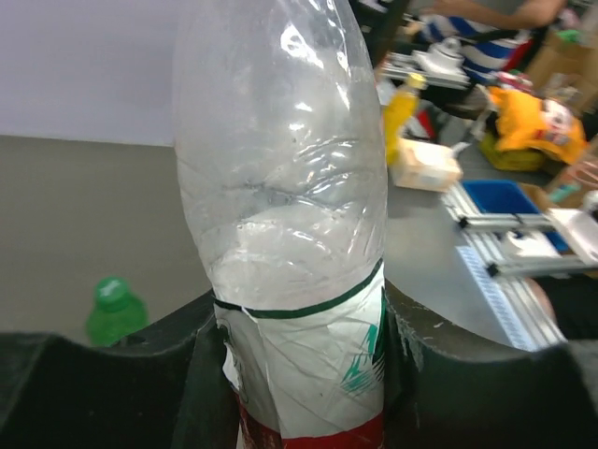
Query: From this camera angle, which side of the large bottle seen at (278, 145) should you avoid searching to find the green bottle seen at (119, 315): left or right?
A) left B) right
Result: B
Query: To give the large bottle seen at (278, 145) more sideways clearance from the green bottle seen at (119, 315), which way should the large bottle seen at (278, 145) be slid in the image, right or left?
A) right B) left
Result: A
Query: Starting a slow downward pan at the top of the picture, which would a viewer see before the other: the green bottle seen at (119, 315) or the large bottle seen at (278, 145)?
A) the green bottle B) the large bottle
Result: B
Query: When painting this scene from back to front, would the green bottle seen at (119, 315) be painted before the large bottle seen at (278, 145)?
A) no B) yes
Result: B
